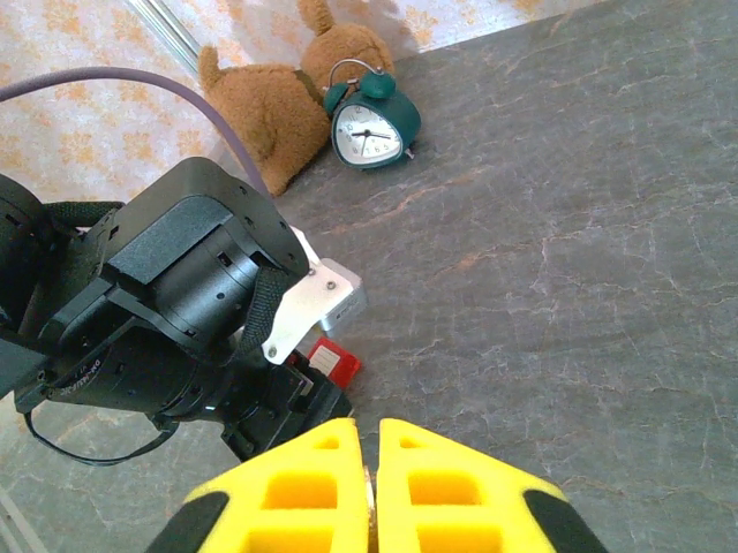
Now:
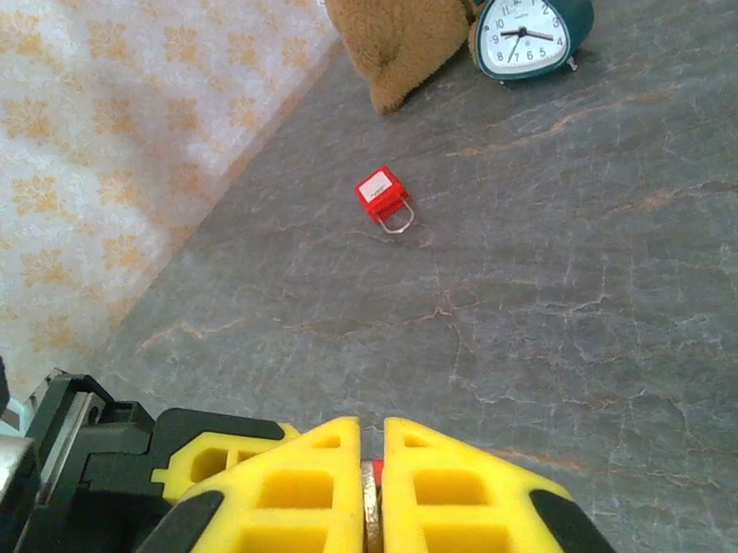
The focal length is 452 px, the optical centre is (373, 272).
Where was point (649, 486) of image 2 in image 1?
hidden
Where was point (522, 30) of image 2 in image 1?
[367, 132]
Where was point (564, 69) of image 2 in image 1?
[404, 158]
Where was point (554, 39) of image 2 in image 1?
[391, 138]
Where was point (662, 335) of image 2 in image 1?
[473, 365]
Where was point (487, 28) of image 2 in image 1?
[340, 130]
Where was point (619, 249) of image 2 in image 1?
[445, 302]
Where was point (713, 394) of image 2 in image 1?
[503, 404]
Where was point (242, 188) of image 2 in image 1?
hidden
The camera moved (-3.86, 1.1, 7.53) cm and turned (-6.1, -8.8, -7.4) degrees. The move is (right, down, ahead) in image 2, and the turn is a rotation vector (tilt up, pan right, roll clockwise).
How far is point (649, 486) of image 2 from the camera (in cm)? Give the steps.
In image 1: hidden, so can't triangulate
Estimated depth ≈ 19.8 cm
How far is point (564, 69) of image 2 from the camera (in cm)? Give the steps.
In image 1: (404, 158)
Lens distortion: small
Corrected for the turn = (404, 158) rotated by (6.1, 8.8, 7.4) degrees = (496, 112)
Disparity in x = 496 - 564 = -68 px
Pixels from centre = 496 - 373 = 123 px
Depth = (focal length × move right - pixels from centre × move ahead) / disparity = (452 × (-3.86) - 123 × 7.53) / (-68) = (-1744.72 - 926.19) / (-68) = -2670.91 / (-68) = 39.3 cm
